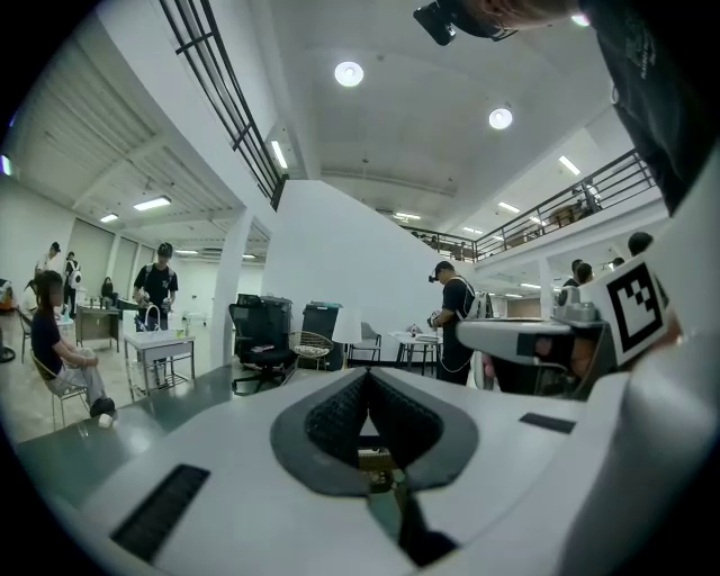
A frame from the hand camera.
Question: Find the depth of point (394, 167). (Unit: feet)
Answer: 17.8 feet.

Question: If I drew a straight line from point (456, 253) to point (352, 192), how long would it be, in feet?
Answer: 16.2 feet.

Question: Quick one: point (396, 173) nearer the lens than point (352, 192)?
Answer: Yes.

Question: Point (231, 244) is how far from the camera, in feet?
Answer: 6.6 feet.

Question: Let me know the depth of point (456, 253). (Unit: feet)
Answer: 18.3 feet.

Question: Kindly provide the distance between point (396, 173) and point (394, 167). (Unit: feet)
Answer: 1.1 feet.

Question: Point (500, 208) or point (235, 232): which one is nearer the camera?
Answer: Point (235, 232).

